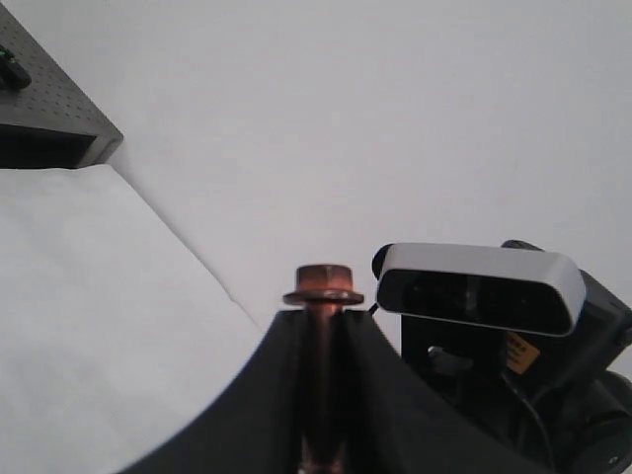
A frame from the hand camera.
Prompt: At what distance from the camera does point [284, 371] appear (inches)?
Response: 3.4 inches

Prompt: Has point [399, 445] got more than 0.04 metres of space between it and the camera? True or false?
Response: true

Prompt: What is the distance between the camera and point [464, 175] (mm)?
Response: 747 millimetres

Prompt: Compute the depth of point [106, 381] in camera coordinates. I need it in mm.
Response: 522 millimetres

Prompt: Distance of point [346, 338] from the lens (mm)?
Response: 102 millimetres

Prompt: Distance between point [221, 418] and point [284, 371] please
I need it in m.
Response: 0.017 metres

